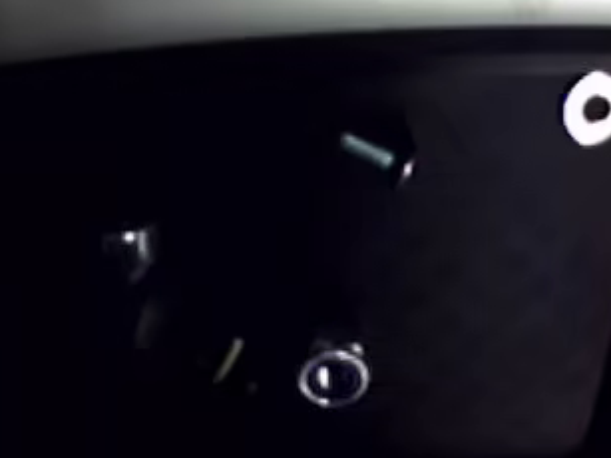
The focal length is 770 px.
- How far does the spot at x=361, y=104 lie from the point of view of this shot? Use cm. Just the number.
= 16.5
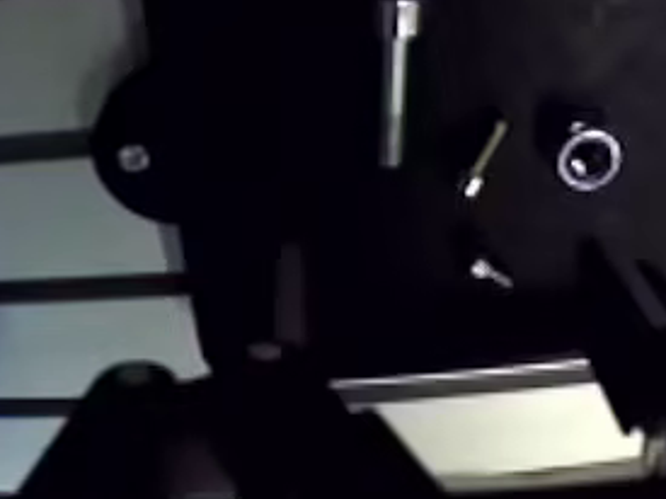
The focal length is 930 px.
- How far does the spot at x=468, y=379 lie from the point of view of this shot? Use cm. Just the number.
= 30.9
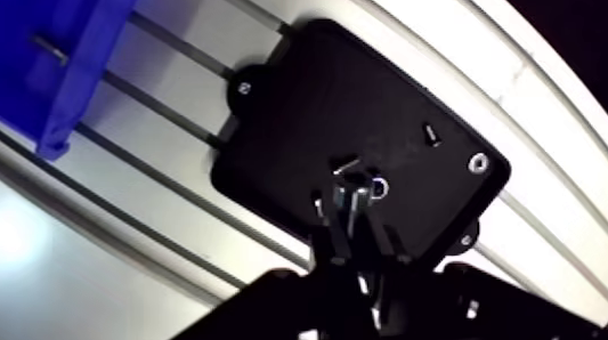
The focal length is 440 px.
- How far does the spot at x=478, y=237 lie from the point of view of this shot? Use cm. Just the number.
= 35.8
